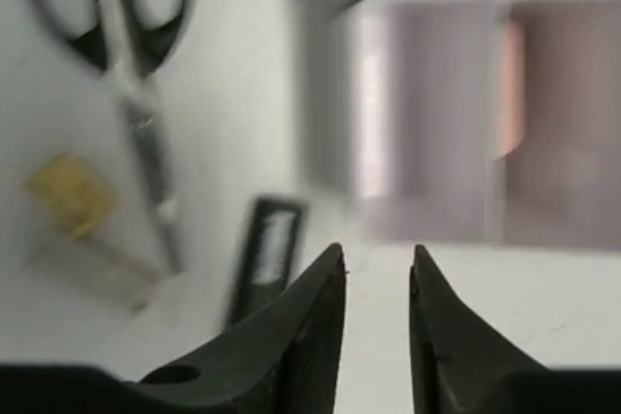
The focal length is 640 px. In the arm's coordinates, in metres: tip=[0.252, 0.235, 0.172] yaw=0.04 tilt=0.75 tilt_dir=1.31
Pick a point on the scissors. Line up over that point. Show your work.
Scissors: at (123, 46)
Where the gripper would land: (299, 166)
Gap right in the picture ≈ -0.075 m
Gap up in the picture ≈ 0.055 m
Picture right, in the arm's axes = (cos(yaw), sin(yaw)) = (cos(0.04), sin(0.04)) = (0.999, 0.040)
Picture up, in the arm's axes = (-sin(yaw), cos(yaw)) = (-0.040, 0.999)
Move = gap right · picture right + gap up · picture up = -0.075 · (0.999, 0.040) + 0.055 · (-0.040, 0.999) = (-0.077, 0.052) m
Goal = tip + move = (0.252, 0.235) + (-0.077, 0.052) = (0.175, 0.287) m
Length of the move = √((-0.077)² + 0.052²) = 0.093 m
Lined up already (within 0.02 m)? 0.093 ≥ 0.02, so no
